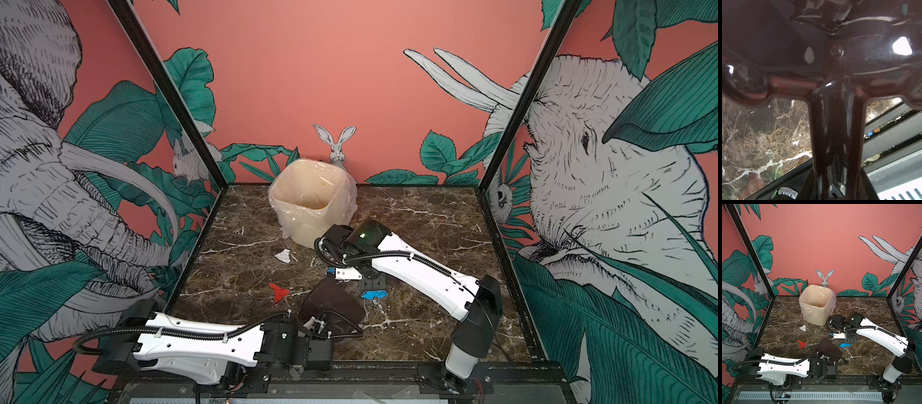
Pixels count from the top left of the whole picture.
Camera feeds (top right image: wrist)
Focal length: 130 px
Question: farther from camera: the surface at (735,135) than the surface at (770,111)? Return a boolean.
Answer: true

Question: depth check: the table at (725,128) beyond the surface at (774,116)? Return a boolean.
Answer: true

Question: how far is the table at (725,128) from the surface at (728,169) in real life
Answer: about 3.7 inches

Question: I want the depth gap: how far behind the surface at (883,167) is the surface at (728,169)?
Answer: about 5.2 inches

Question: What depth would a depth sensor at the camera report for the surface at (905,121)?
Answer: about 5.7 inches

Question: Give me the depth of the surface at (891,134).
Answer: about 6.1 inches

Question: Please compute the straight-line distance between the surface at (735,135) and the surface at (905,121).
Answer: about 11.2 inches

